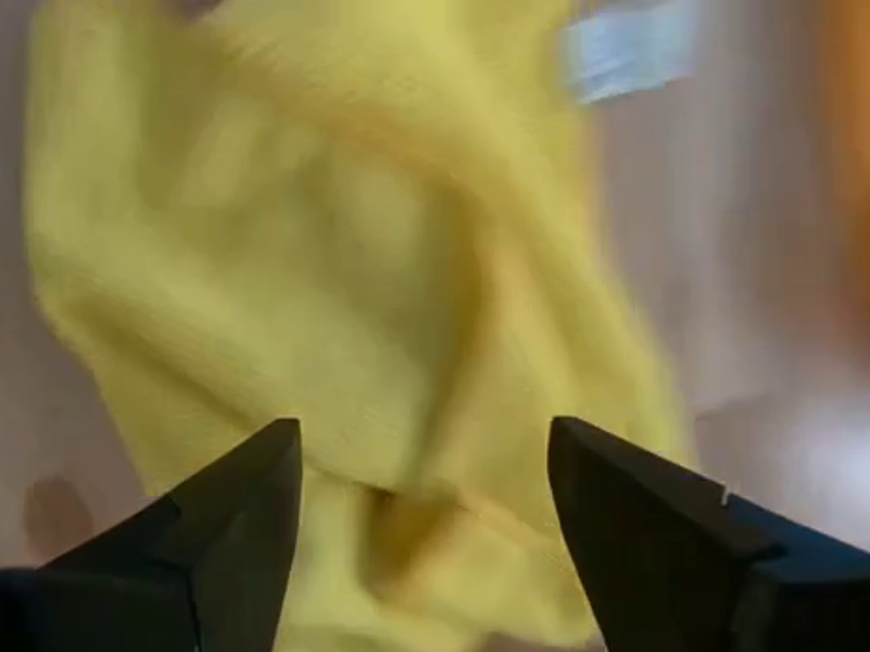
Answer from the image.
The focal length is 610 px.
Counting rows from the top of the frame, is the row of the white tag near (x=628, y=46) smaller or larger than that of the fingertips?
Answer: smaller
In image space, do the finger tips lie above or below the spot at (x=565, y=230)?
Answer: below
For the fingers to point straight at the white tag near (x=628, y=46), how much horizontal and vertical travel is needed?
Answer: right 5.5 cm, up 7.2 cm
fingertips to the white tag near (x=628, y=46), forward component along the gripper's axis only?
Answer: 7.8 cm
